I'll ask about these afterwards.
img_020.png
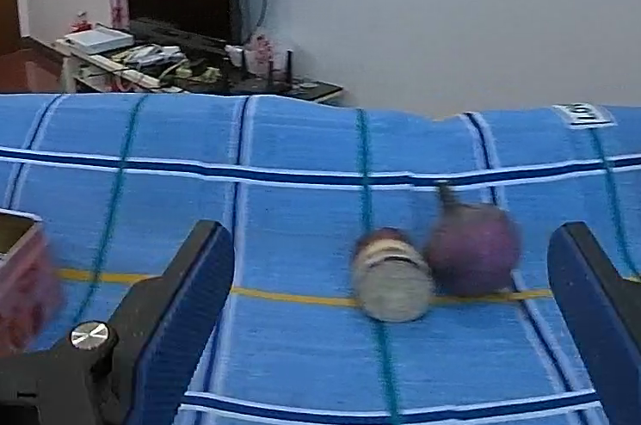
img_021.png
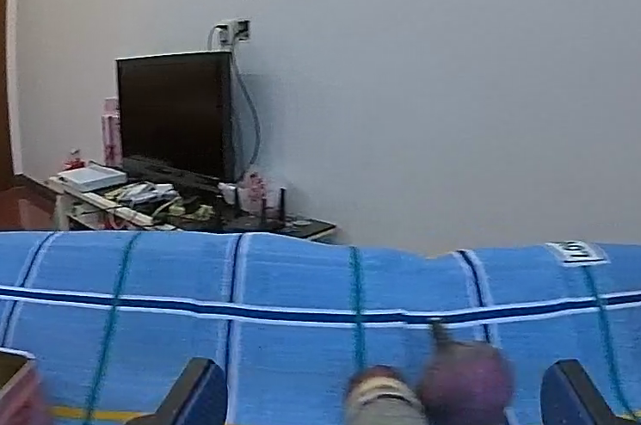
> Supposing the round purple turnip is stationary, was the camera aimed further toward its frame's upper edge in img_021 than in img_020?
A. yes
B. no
A
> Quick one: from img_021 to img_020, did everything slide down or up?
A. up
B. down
A
